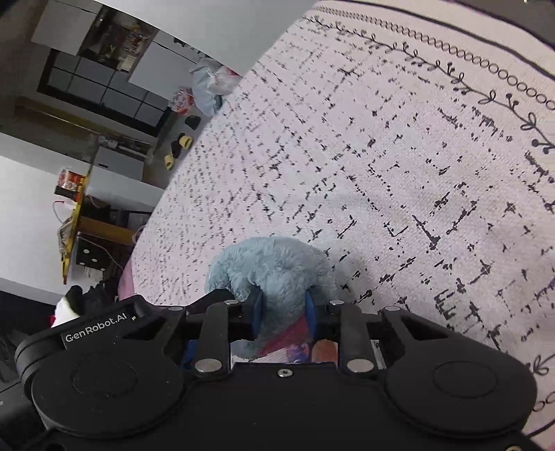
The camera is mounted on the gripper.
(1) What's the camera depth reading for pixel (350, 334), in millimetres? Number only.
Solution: 74
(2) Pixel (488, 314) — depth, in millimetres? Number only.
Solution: 121
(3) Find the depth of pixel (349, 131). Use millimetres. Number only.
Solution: 246
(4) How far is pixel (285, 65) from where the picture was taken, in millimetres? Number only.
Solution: 360
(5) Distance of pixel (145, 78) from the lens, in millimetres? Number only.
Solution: 1930
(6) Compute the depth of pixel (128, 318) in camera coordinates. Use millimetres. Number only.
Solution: 98
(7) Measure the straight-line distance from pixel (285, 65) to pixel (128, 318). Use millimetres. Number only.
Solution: 410
